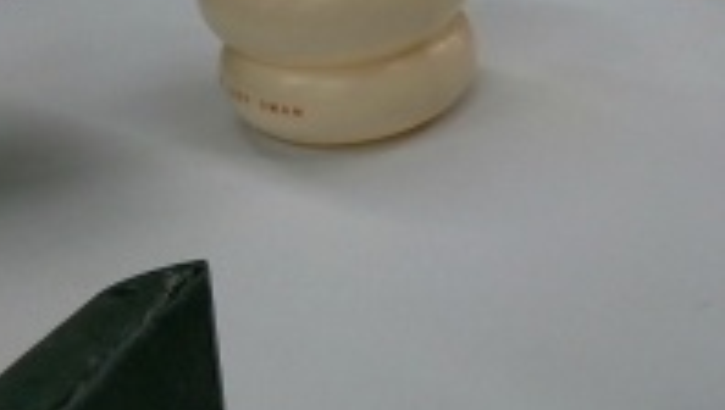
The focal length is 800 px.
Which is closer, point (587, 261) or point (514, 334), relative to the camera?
point (514, 334)

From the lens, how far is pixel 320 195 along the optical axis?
0.282 metres

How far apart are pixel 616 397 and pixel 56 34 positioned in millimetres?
366

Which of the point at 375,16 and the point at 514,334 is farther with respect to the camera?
the point at 375,16

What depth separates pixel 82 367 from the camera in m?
0.074

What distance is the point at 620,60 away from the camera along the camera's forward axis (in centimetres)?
33.5

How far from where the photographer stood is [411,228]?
258mm

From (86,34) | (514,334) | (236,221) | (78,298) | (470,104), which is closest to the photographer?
(514,334)

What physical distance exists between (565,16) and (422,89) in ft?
0.403

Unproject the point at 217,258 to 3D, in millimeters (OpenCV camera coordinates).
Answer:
(-44, 17, 262)

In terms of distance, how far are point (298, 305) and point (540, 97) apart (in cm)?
14.3

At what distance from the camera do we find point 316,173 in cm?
29.5

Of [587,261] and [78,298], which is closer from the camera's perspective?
[587,261]

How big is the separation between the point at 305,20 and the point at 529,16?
0.509 ft

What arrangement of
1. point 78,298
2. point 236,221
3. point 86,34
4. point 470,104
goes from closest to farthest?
point 78,298
point 236,221
point 470,104
point 86,34

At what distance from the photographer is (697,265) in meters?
0.221

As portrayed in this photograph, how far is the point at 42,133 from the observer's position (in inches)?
13.89

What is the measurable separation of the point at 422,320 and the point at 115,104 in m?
0.202

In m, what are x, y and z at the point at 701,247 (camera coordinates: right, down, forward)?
(0.102, 0.012, 0.228)

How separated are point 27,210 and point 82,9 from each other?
0.208m

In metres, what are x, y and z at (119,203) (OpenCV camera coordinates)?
(-0.084, 0.000, 0.299)

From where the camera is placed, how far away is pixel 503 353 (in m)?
0.207

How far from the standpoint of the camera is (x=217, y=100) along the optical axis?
357mm
